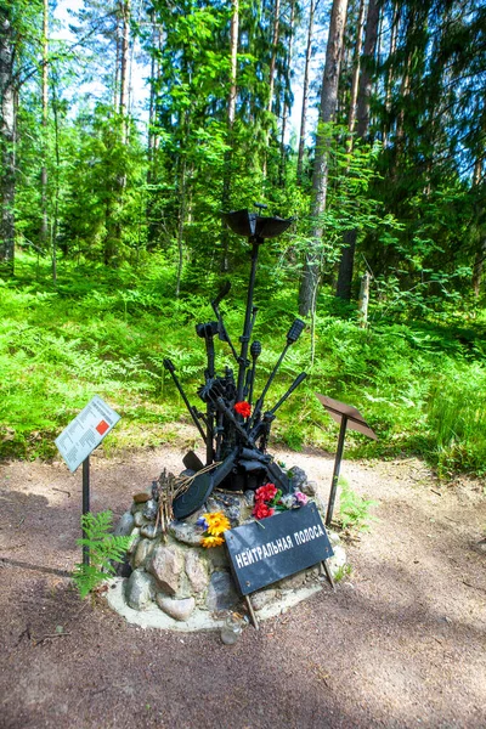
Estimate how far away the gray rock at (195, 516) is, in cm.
278.3
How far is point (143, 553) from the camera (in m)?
2.744
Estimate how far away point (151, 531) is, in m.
2.759
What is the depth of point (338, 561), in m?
3.119
